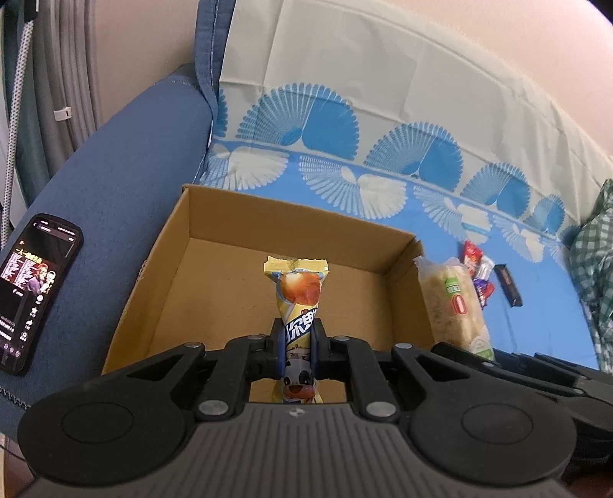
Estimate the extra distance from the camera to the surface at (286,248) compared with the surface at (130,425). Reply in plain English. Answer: Roughly 392 millimetres.
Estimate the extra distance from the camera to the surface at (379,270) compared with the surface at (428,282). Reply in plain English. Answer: Roughly 271 millimetres.
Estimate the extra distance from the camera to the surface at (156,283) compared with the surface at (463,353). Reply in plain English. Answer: Roughly 150 millimetres.
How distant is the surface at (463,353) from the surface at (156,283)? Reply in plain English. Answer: About 315 millimetres, straight-line.
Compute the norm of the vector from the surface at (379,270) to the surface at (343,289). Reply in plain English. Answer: My estimate is 79 millimetres.
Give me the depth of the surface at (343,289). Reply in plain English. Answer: About 436 millimetres from the camera.
